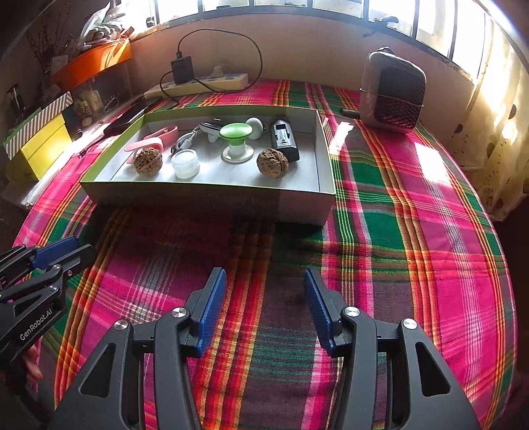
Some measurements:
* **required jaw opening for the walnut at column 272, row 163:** 3 centimetres
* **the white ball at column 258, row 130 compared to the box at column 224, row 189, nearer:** The box
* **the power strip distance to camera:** 35 centimetres
